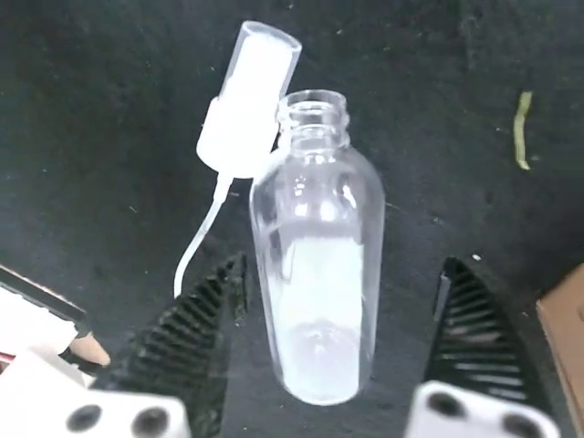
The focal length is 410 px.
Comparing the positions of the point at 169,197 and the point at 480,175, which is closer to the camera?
the point at 480,175

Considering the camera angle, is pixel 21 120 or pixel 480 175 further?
pixel 21 120

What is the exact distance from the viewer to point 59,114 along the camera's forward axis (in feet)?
0.509

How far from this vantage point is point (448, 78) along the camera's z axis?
12.1 centimetres

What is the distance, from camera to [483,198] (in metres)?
0.140

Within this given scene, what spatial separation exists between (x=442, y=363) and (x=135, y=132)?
0.413ft

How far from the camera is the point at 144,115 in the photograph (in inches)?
5.82

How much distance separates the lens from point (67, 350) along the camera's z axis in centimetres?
25.4

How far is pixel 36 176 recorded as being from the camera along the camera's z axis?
175 millimetres

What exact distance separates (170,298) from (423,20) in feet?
0.524

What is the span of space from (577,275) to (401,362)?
0.084m

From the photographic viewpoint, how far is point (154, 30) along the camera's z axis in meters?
0.130

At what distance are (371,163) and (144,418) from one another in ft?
0.330

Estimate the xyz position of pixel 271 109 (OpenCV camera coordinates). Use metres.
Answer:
(-0.005, -0.033, 0.131)

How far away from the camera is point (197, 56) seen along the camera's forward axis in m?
0.132

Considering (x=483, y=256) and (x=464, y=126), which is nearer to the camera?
(x=464, y=126)

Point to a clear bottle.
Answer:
[319, 201]

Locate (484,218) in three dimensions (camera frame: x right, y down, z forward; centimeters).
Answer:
(6.8, 0.1, 14.4)
